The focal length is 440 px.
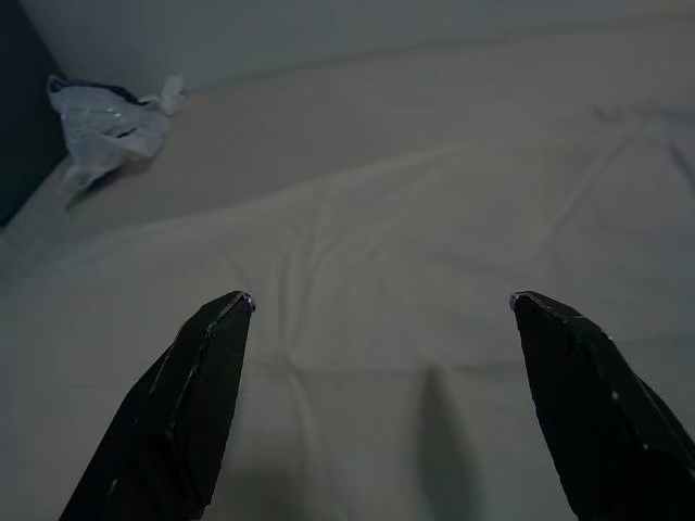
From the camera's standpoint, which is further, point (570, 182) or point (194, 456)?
point (570, 182)

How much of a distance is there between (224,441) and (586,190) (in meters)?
0.371

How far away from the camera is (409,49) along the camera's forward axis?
83.1cm

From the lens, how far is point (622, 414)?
0.068m

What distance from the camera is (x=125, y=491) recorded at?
61 mm

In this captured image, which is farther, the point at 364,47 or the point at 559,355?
the point at 364,47

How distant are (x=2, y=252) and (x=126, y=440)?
587 mm

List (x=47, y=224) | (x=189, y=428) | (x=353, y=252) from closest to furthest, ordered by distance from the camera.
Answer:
(x=189, y=428) < (x=353, y=252) < (x=47, y=224)

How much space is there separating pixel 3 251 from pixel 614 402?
63.6cm

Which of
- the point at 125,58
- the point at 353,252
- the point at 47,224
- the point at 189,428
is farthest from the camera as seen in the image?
the point at 125,58

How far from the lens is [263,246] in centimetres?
39.1

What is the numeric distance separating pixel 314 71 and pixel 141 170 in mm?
381

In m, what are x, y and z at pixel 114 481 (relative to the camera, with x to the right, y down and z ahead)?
(-0.032, 0.030, 0.060)

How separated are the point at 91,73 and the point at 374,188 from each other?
0.633 metres

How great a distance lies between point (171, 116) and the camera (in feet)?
2.436

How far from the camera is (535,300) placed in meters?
0.102

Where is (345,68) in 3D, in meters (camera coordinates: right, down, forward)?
(-0.012, -0.345, 0.810)

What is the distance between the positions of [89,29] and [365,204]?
647 mm

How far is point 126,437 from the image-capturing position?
0.215 feet

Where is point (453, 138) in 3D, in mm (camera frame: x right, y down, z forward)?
(109, -129, 479)

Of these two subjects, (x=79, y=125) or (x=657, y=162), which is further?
(x=79, y=125)

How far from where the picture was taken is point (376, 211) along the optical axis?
0.398 meters

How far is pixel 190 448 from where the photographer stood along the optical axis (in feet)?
0.236
